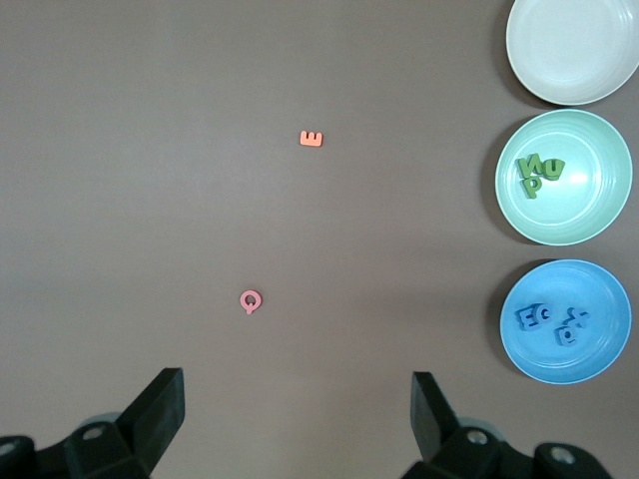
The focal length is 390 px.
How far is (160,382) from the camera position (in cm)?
13.5

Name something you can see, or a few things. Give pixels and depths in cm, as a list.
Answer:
- pink letter [251,301]: 62.2 cm
- orange letter [312,139]: 58.8 cm
- green plate [593,211]: 58.1 cm
- blue plate [560,364]: 61.2 cm
- empty beige plate [568,60]: 56.6 cm

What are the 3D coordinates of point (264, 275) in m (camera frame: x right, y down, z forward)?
(-0.094, 0.051, 0.620)

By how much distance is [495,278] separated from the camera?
0.61m

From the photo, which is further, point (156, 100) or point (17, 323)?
point (17, 323)

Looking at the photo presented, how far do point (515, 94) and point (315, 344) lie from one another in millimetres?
495

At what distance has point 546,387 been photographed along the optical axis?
62.6 centimetres

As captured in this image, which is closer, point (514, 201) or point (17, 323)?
point (514, 201)

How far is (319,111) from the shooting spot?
1.930 ft

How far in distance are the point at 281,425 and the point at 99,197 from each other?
47.7cm

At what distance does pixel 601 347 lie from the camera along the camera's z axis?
1.977 feet

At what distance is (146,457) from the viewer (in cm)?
12.1

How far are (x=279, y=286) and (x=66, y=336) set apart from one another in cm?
36.9

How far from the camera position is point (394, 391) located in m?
0.63

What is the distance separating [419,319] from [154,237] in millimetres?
446

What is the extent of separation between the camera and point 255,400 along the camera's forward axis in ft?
2.11

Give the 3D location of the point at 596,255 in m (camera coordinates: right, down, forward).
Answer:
(0.428, 0.019, 0.599)
